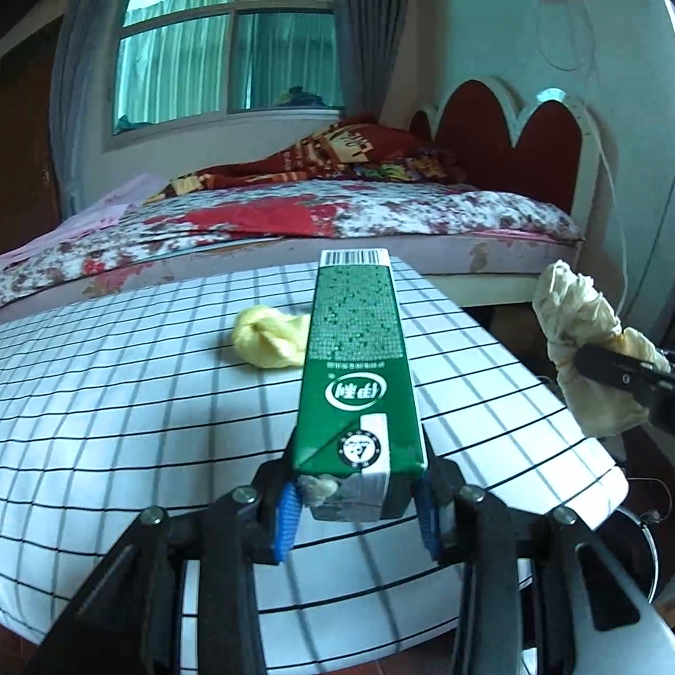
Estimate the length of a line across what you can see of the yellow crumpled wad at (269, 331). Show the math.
True span ≈ 5.8 cm
Endpoints: (262, 369), (275, 308)
Span in the image = √((275 - 262)² + (369 - 308)²) = 62 px
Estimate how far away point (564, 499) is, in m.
0.17
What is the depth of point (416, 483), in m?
0.09
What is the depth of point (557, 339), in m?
0.16
